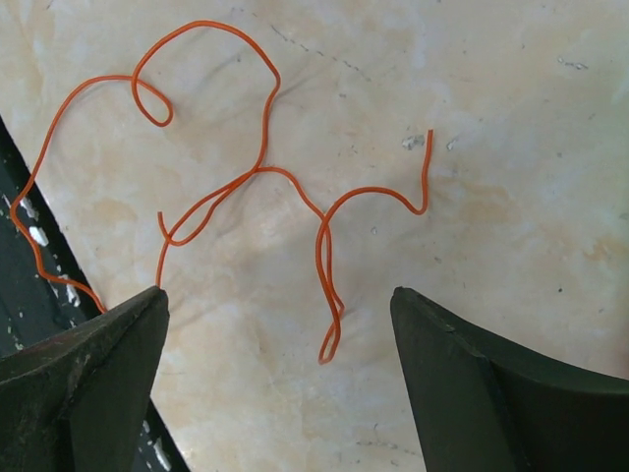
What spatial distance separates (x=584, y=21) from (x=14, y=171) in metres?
0.259

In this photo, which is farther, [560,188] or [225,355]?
[225,355]

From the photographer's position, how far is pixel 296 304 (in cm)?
18.8

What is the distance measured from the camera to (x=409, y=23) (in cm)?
17.2

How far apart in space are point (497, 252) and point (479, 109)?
0.187 ft

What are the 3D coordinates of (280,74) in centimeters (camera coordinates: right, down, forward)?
(-1.5, -6.9, 18.1)

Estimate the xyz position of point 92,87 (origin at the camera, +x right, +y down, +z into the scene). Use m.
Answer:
(-0.105, -0.070, 0.194)

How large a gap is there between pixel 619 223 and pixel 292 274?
0.426 ft

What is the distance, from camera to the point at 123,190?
196 millimetres

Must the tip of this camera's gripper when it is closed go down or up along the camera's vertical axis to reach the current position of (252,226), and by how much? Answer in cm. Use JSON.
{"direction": "up", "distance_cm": 2.6}

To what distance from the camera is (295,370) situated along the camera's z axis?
190mm

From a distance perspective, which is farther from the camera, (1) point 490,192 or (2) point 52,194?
(2) point 52,194

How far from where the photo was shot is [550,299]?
172 mm

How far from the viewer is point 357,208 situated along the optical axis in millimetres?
181

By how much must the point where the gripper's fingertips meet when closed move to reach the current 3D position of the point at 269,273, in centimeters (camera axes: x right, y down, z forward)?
(-0.8, -0.5, 4.0)

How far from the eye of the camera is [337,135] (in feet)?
0.589

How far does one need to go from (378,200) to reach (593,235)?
0.272ft

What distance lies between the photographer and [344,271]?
18.4 cm

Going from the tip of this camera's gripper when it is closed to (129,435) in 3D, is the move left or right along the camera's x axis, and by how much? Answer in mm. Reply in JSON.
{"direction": "left", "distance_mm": 38}

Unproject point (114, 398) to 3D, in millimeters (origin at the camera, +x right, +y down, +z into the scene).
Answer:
(-49, 40, 100)

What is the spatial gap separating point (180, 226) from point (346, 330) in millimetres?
89

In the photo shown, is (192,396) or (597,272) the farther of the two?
(192,396)

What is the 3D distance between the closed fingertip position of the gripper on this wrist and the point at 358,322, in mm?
49

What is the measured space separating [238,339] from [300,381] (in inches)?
1.32

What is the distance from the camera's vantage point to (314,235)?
0.184 m
